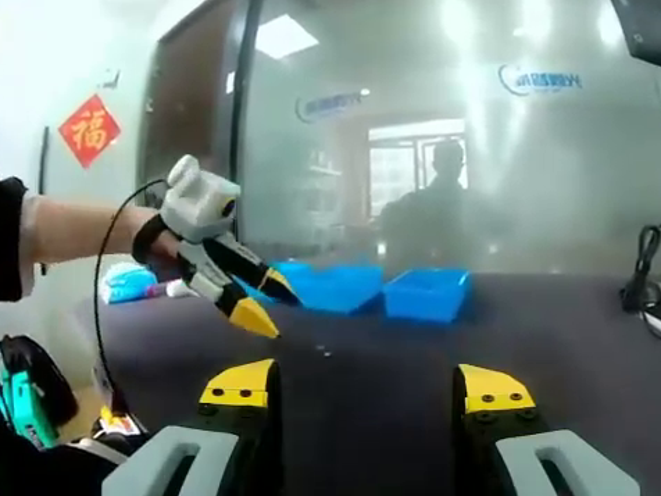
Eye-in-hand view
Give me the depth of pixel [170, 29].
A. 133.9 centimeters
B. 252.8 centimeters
A
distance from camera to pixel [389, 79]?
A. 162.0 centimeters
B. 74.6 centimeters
B
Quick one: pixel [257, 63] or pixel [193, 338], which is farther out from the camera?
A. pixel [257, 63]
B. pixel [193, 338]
A
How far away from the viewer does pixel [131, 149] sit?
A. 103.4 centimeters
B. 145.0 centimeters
B
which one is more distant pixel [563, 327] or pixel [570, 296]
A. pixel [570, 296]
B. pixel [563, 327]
A
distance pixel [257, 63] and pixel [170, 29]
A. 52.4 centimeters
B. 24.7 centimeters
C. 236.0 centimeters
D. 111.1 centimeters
D
